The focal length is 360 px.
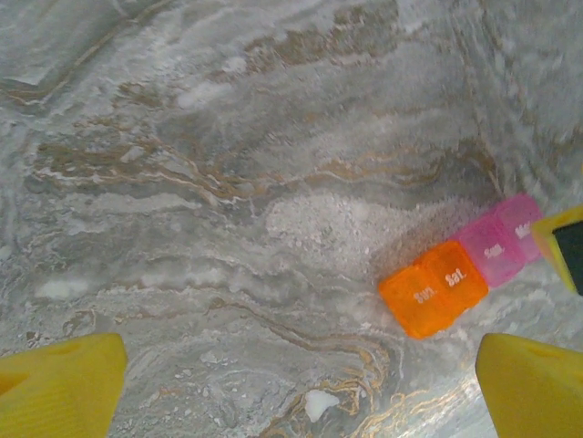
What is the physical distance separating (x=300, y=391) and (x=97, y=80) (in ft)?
0.82

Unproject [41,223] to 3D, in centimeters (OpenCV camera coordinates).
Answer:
(-16.7, 0.2, 23.2)

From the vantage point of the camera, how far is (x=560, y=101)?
0.26 m

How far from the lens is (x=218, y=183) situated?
9.48 inches

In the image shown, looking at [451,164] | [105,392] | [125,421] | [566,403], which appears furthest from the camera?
[451,164]

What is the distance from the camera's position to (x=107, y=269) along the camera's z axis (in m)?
0.23

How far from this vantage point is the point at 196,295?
0.759 feet

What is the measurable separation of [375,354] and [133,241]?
0.574 feet

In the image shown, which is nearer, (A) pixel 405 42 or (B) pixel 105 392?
(B) pixel 105 392

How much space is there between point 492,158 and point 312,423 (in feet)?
0.71

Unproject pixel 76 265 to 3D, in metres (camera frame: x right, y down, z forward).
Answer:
(-0.142, 0.029, 0.230)

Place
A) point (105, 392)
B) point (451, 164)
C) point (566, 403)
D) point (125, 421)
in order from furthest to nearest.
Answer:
point (451, 164), point (125, 421), point (105, 392), point (566, 403)

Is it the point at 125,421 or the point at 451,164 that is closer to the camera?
the point at 125,421

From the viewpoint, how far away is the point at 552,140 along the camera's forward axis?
0.844ft

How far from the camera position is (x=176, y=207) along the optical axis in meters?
0.24

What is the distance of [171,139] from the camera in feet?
0.80

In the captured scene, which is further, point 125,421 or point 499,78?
point 499,78

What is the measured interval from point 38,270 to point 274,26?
23.1 cm

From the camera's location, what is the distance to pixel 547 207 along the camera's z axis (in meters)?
0.25

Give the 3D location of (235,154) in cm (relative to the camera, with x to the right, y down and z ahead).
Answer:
(-4.1, -4.4, 24.4)

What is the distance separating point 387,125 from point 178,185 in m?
0.15

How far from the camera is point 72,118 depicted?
9.49 inches

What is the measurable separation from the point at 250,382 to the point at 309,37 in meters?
0.24
